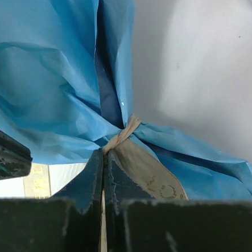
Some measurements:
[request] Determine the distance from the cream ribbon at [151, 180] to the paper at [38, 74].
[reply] About 9.5 cm.
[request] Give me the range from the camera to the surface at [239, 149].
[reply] About 21.5 cm.
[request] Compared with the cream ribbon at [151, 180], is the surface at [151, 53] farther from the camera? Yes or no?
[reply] Yes.
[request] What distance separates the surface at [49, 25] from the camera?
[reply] About 14.1 cm.
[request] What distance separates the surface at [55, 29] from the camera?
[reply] About 14.2 cm.
